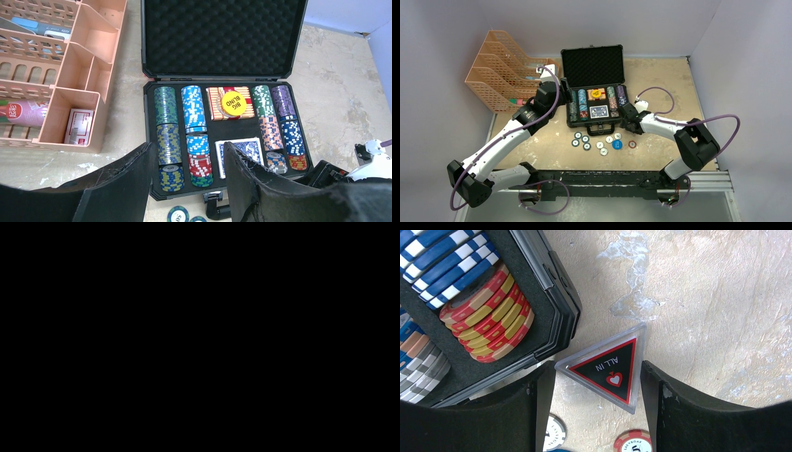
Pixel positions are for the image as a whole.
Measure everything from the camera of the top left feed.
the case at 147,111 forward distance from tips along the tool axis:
15.7 cm
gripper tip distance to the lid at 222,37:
31.3 cm
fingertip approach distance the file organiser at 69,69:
19.1 cm
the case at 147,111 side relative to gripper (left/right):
left
